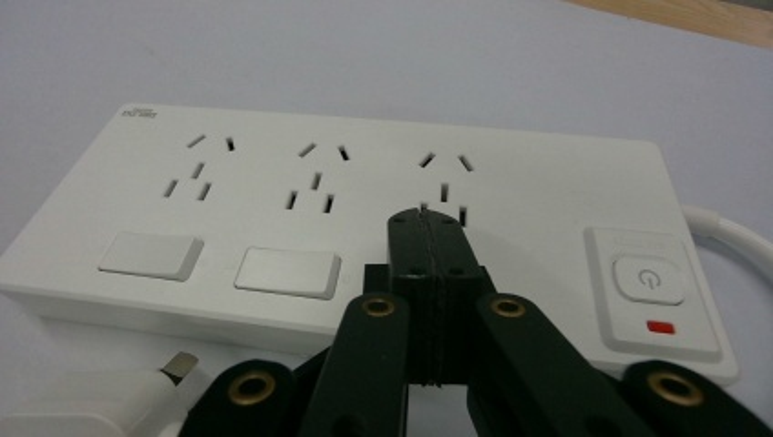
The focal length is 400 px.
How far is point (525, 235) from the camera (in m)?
0.122
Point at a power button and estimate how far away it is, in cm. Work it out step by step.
Location: (648, 277)
Edges: (614, 277), (681, 282)
Apparent size = sqrt((681 - 614)**2 + (282 - 277)**2) = 67 px
True size ~ 1.8 cm
Depth = focal length * true size / apparent size = 400 * 1.8 / 67 = 10.7 cm
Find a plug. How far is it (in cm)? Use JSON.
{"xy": [95, 405], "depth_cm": 8.3}
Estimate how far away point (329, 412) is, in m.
0.049
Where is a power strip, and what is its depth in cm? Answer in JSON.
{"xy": [205, 235], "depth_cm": 12.5}
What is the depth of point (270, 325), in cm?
10.8
